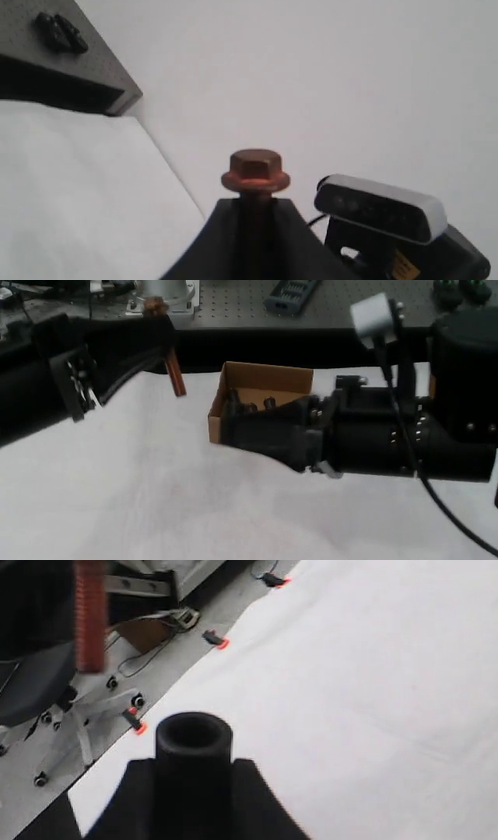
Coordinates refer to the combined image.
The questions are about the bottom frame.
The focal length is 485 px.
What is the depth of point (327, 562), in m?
0.641
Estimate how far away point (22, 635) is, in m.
0.152
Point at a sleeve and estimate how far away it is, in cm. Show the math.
Location: (193, 801)
Endpoints: (153, 790), (230, 791)
Size in pixels = sqrt((230 - 153)^2 + (791 - 790)^2) = 77 px
Actual size: about 1.7 cm
Depth = focal length * actual size / size in pixels = 485 * 1.7 / 77 = 10.7 cm
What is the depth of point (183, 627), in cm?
227.6
